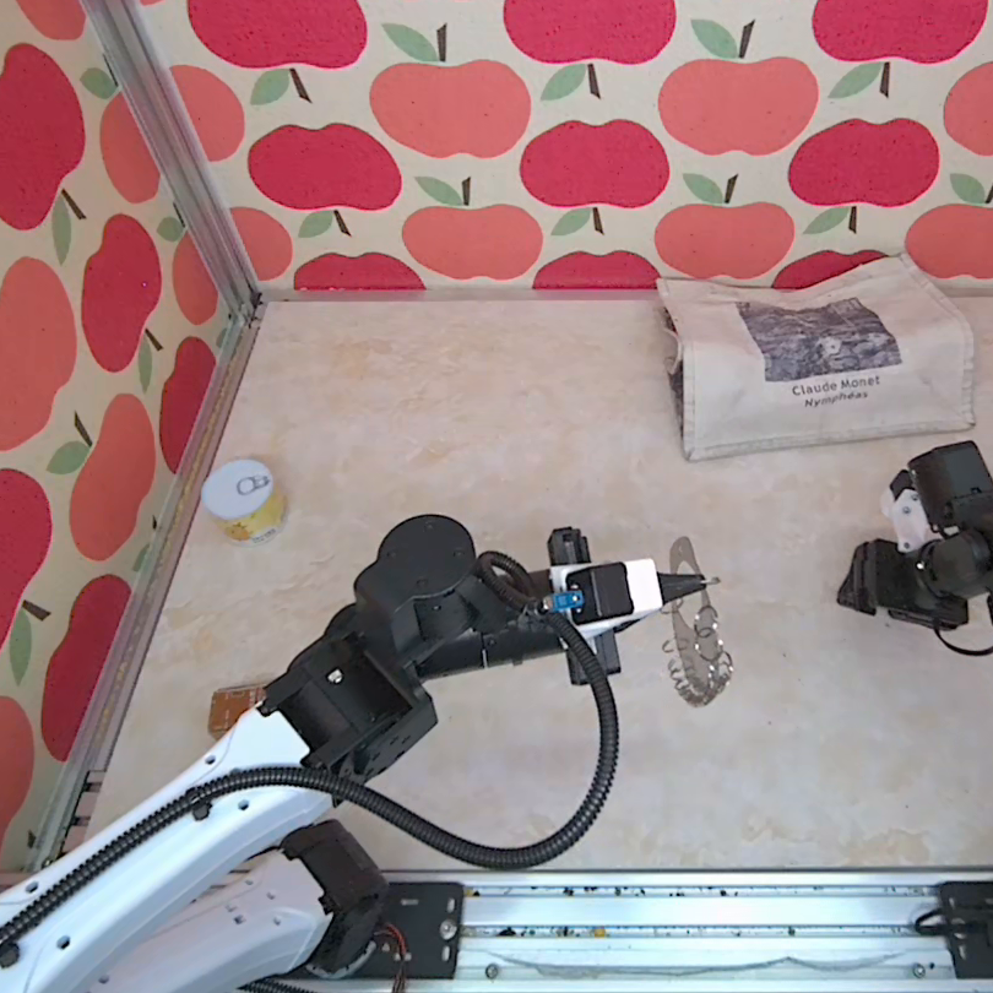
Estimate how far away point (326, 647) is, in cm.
56.0
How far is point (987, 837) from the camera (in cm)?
80.2
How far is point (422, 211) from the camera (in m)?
1.183
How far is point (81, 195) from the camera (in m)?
0.914
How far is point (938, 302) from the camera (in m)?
1.138
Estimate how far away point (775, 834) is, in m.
0.802
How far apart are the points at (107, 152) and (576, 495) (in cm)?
63.1
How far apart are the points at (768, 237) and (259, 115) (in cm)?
65.9
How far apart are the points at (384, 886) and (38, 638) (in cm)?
43.0
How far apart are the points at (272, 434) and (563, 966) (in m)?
0.670
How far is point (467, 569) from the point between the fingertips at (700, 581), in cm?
18.8
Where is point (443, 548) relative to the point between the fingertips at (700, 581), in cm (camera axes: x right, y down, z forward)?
-16.1, -4.3, -10.6
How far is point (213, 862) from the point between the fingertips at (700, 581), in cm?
33.5
